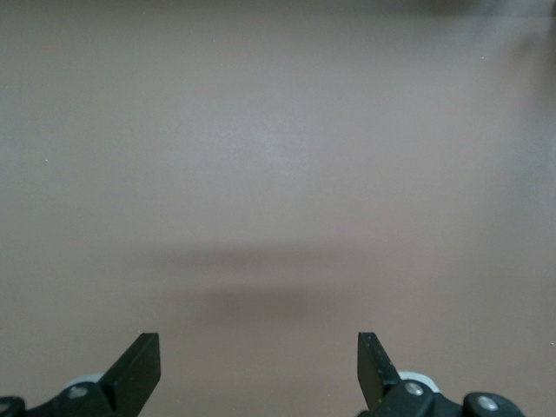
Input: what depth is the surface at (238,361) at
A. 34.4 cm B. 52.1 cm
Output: B. 52.1 cm
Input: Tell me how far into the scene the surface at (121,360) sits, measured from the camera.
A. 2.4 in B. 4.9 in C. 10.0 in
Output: B. 4.9 in
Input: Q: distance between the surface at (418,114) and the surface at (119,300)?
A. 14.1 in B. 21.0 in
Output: B. 21.0 in
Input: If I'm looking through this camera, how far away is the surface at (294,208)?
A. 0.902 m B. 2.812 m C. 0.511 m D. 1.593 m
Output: C. 0.511 m
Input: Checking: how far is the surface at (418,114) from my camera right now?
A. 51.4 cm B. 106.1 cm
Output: A. 51.4 cm
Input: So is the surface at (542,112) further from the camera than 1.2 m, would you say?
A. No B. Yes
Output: A. No
